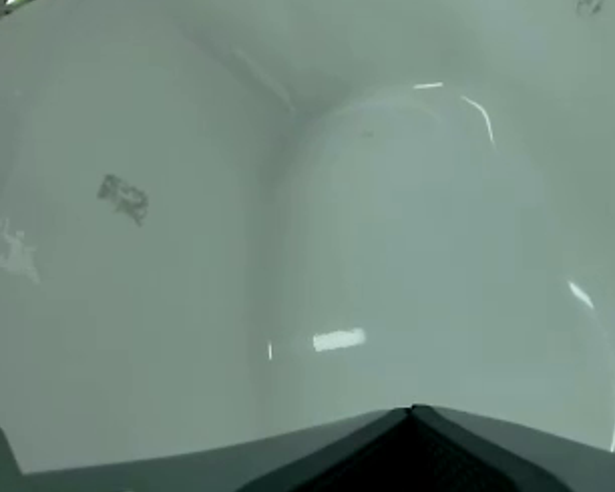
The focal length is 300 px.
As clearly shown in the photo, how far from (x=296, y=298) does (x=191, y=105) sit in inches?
13.84

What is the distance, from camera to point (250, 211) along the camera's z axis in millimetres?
514

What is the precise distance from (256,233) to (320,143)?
8.90 inches

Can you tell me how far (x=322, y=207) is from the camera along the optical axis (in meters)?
0.499

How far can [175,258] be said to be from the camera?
0.402 m

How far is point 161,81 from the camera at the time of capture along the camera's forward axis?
0.452 metres

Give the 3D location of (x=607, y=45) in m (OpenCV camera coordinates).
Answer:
(0.229, -0.179, 0.144)

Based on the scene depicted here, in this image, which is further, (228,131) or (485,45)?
(228,131)

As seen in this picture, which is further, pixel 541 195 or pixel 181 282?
pixel 181 282

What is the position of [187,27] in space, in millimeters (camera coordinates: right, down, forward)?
(-247, -397, 522)

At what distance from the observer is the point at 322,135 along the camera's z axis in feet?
1.984

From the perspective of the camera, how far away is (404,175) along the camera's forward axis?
17.41 inches

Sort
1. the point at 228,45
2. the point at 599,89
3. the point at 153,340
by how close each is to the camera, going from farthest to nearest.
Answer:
the point at 228,45, the point at 153,340, the point at 599,89

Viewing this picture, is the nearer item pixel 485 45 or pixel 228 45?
pixel 485 45

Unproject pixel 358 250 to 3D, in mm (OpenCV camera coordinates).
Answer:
(72, 6, 438)

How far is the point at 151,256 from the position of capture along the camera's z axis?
376 millimetres

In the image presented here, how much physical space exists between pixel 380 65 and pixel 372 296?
528 millimetres

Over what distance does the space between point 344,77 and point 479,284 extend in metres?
0.567

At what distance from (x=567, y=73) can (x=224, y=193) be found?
48.7 centimetres

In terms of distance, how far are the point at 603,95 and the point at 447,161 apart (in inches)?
9.43

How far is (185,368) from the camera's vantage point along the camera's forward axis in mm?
363

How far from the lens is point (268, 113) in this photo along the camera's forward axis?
0.633m

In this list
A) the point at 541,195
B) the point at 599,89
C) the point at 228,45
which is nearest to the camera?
the point at 599,89
